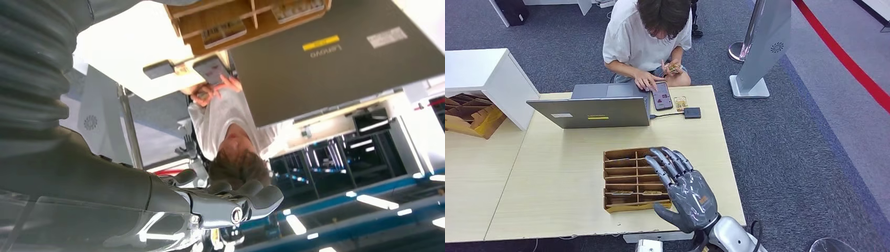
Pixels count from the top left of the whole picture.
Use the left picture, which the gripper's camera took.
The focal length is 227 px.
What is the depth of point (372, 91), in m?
0.375
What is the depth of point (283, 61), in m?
0.431
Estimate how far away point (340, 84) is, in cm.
39.1
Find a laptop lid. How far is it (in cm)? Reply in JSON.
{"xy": [340, 58], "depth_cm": 41.1}
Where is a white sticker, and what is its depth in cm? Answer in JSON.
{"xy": [386, 38], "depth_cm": 41.0}
